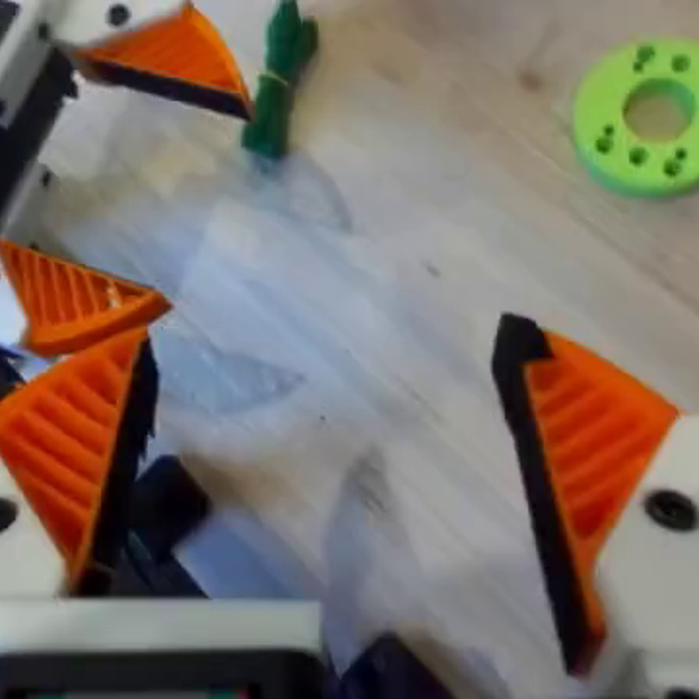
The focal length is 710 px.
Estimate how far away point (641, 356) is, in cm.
41.6
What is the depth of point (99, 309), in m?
0.289
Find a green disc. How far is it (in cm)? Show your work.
Position in the image: (666, 66)
Opposite edges: (659, 39), (659, 195)
Apparent size = 195 - 39 = 156 px
Actual size ≈ 9.5 cm
Depth = focal length × actual size / apparent size = 710 × 9.5 / 156 = 43.2 cm
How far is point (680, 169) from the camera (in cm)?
42.2
